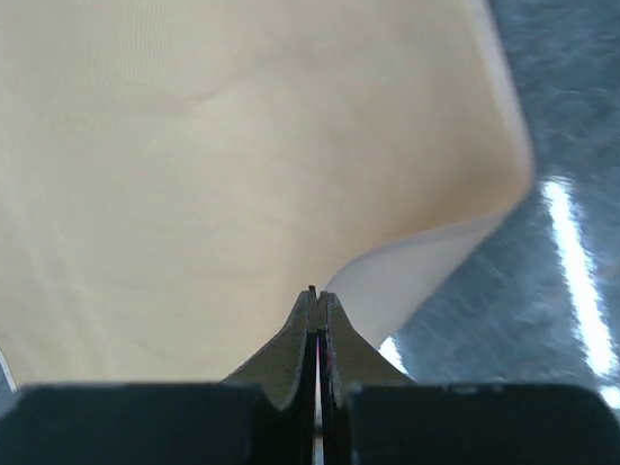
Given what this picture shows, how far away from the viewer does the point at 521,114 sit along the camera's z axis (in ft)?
0.663

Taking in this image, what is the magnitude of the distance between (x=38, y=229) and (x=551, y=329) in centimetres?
37.1

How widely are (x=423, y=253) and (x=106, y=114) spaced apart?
0.230m

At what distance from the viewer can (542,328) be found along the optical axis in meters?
0.219

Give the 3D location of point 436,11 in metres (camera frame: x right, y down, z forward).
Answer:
(0.060, -0.105, 0.207)

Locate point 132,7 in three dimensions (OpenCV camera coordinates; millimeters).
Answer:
(-109, -139, 275)

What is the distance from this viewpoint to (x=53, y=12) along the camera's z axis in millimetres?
301

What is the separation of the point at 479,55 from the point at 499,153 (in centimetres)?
4.7

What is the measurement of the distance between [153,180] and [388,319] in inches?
7.05

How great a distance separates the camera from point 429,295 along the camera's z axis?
240mm

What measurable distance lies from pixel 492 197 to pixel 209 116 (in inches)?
6.67

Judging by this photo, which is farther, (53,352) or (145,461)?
(53,352)

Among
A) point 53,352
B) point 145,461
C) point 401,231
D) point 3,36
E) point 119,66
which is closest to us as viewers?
point 145,461

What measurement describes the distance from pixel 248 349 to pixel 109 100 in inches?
7.53

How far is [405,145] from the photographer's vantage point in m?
0.227

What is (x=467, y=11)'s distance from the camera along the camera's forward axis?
0.662 ft

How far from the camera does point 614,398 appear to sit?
0.212 meters

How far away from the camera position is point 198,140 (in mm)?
278

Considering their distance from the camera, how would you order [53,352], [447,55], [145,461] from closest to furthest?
[145,461] → [447,55] → [53,352]

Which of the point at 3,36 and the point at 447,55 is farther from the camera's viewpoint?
the point at 3,36

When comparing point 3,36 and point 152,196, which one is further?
point 3,36

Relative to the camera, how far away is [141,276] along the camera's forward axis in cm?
32.5

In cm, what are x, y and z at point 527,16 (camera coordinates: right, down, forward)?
(9.7, -9.6, 19.3)
